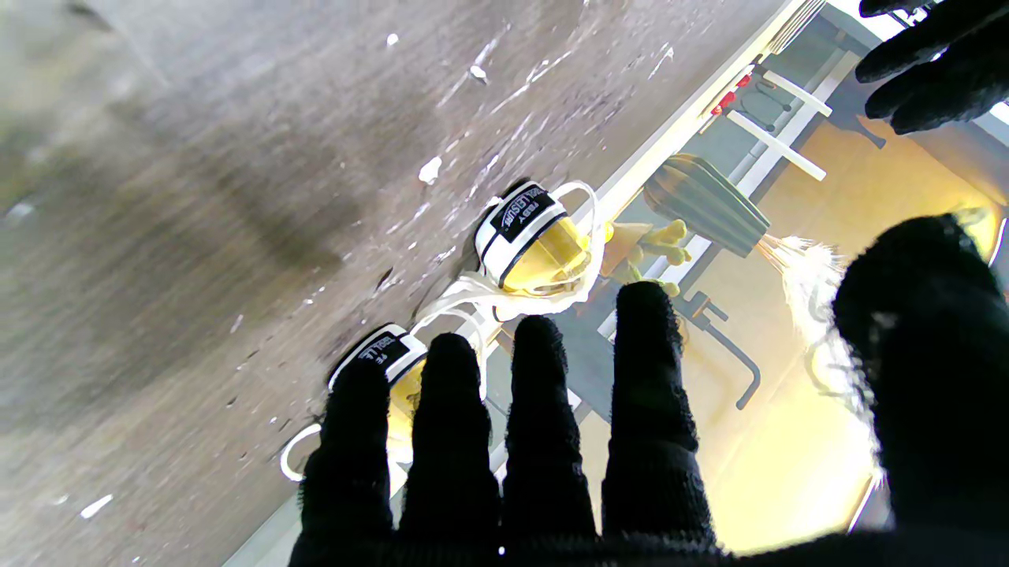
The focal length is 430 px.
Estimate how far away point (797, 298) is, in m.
0.651
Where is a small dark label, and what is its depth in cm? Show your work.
Location: (530, 201)
Endpoints: (499, 232), (543, 190)
Span in the image = sqrt((543 - 499)**2 + (232 - 190)**2) = 61 px
Actual span ~ 4.0 cm
Distance from the camera = focal length * actual span / span in the image = 430 * 4.0 / 61 = 28.2 cm
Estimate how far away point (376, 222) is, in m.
0.170
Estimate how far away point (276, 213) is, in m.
0.116
